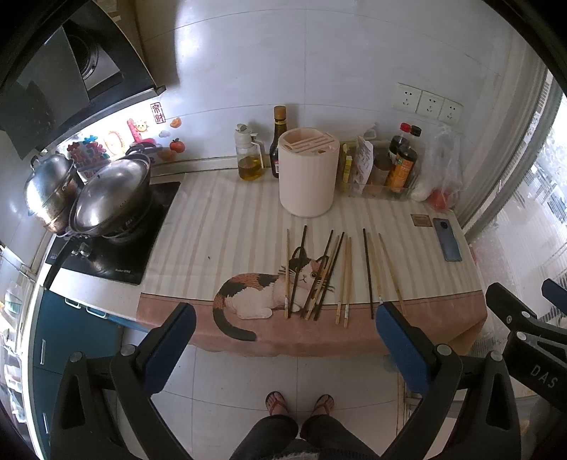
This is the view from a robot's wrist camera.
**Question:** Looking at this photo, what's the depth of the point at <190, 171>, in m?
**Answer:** 0.71

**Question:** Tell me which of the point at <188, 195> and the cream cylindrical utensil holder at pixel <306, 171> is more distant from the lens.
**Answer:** point at <188, 195>

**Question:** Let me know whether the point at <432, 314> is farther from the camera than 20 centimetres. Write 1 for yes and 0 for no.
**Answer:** 1

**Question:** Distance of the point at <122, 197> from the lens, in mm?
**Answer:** 452

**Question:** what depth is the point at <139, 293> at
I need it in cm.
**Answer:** 46

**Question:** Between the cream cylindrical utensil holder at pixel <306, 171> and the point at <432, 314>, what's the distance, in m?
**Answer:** 0.46

